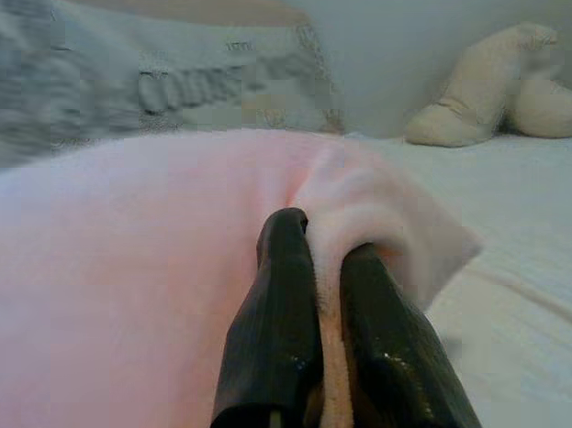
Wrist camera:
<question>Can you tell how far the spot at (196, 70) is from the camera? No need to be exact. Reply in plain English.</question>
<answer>The spot at (196, 70) lies at roughly 66cm from the camera.</answer>
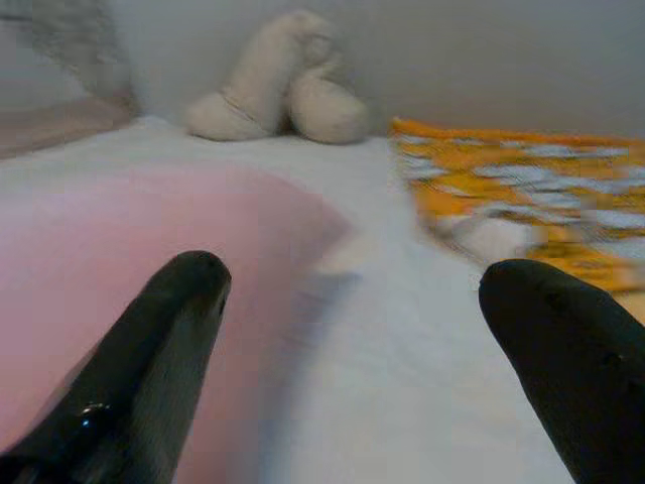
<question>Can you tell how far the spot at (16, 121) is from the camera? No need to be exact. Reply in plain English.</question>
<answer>The spot at (16, 121) lies at roughly 92cm from the camera.</answer>
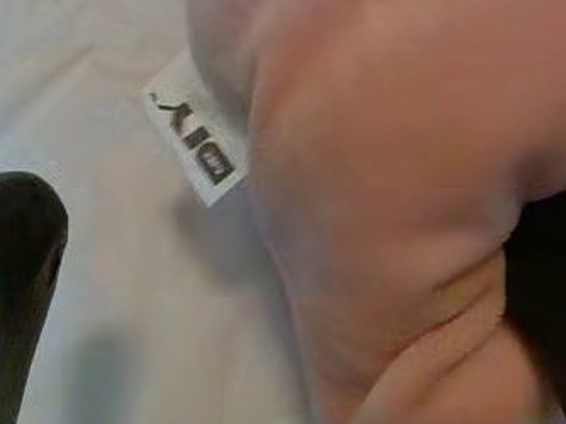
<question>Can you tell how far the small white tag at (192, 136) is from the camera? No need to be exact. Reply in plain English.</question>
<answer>The small white tag at (192, 136) lies at roughly 16cm from the camera.</answer>
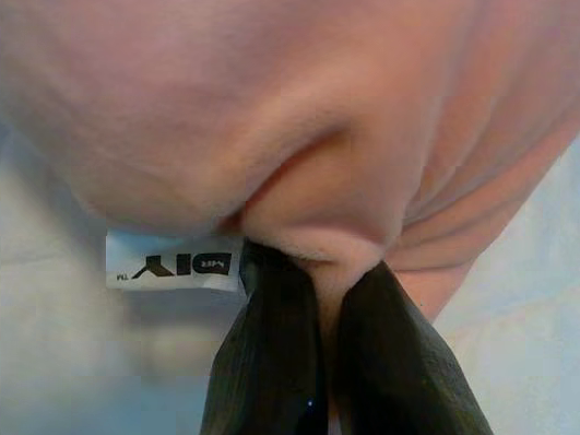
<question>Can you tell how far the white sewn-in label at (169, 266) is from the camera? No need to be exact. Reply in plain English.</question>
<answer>The white sewn-in label at (169, 266) lies at roughly 10cm from the camera.</answer>
